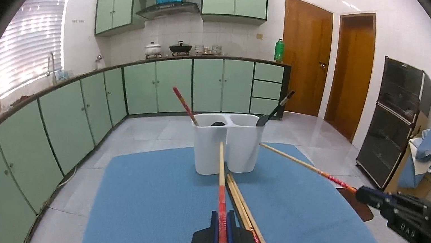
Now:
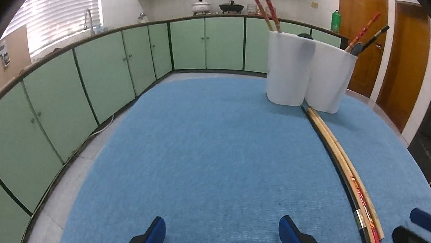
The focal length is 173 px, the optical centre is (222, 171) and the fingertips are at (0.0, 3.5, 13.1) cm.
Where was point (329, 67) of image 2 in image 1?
[240, 140]
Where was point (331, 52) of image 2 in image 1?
[240, 129]
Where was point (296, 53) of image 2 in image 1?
[212, 137]
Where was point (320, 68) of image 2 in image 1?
[233, 142]
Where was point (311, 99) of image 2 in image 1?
[231, 162]
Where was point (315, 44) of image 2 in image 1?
[226, 128]
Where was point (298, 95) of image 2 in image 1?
[217, 165]
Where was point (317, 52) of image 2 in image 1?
[228, 133]
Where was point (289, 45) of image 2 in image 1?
[206, 133]
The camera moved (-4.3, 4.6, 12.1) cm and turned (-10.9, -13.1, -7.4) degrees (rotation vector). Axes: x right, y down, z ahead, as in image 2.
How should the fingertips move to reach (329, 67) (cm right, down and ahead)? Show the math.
Same point in image 1: (240, 140)
Lens distortion: too large to triangulate
Estimated depth ≈ 19.2 cm
Right of the camera ≈ 16.6 cm
Down from the camera ≈ -16.0 cm
From the fingertips = (right, down, depth) - fingertips = (16.6, -16.0, 19.2) - (0.0, 3.5, 13.1) = (16.6, -19.5, 6.1) cm
Is that point where the fingertips would close? no
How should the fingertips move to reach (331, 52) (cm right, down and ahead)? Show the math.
Same point in image 1: (240, 129)
Lens distortion: too large to triangulate
Estimated depth ≈ 17.1 cm
Right of the camera ≈ 16.2 cm
Down from the camera ≈ -17.6 cm
From the fingertips = (right, down, depth) - fingertips = (16.2, -17.6, 17.1) - (0.0, 3.5, 13.1) = (16.2, -21.1, 4.0) cm
Is that point where the fingertips would close? no
